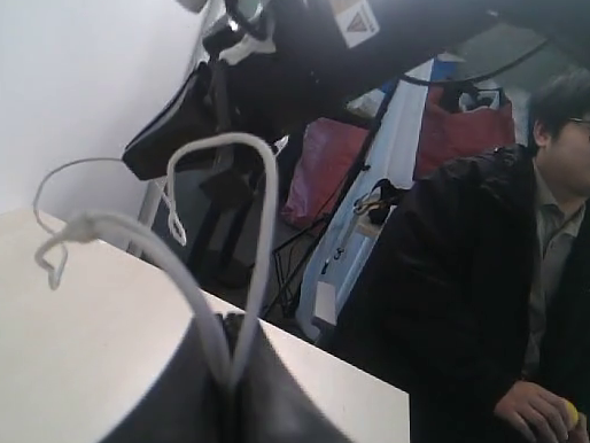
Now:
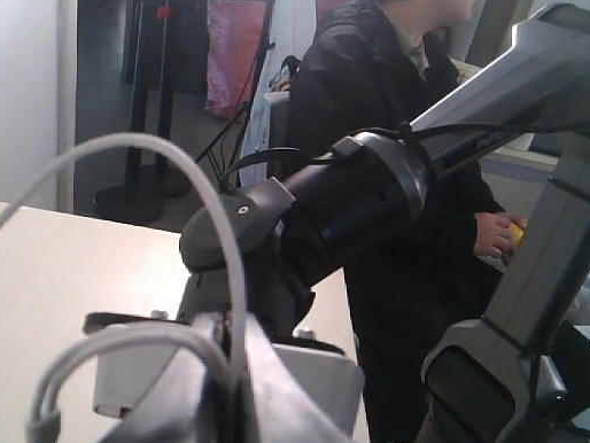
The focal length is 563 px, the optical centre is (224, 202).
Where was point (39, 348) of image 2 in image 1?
[86, 376]
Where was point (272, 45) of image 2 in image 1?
[367, 167]
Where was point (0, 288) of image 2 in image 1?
[64, 308]
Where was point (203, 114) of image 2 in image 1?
[278, 218]
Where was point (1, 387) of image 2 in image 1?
[40, 402]
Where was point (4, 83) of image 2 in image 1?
[119, 128]
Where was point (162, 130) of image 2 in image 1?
[237, 220]
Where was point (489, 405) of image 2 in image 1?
out of view
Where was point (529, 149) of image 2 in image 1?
out of view
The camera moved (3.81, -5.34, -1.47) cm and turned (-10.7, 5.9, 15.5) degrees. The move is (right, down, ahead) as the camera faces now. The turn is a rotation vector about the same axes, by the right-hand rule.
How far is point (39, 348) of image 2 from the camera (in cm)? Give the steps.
Same point in image 1: (86, 376)
Lens distortion: small
Corrected for the turn = (86, 376) rotated by (10.7, -5.9, -15.5) degrees = (68, 307)
Disparity in y = 307 − 348 = -41 px
Pixels from centre = 307 − 202 = 105 px
Depth = (focal length × move down − pixels from centre × move ahead) / disparity = (563 × (-5.34) − 105 × (-1.47)) / (-41) = (-3006.42 − (-154.35)) / (-41) = -2852.07 / (-41) = 69.6 cm
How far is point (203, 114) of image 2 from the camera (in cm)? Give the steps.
Same point in image 1: (278, 218)
Lens distortion: small
Corrected for the turn = (278, 218) rotated by (10.7, -5.9, -15.5) degrees = (209, 106)
Disparity in y = 106 − 114 = -8 px, too small to triangulate
Estimated depth ≈ 377.6 cm
